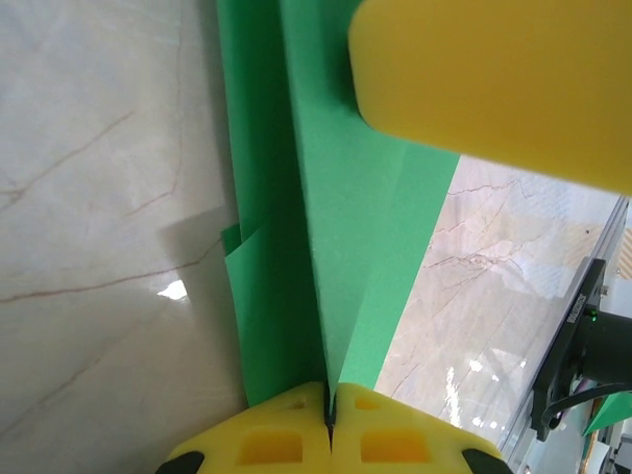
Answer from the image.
Is 0.1 m more than the distance from the fingertips to the black base mount at pixel (600, 355)? (yes/no)
no
Is the gripper pointing at the green paper at pixel (344, 240) tightly enough, meaning within 0.02 m? (yes/no)
no
what is distance of the green paper at pixel (344, 240) to the camera
Tell me briefly.
0.080 m.
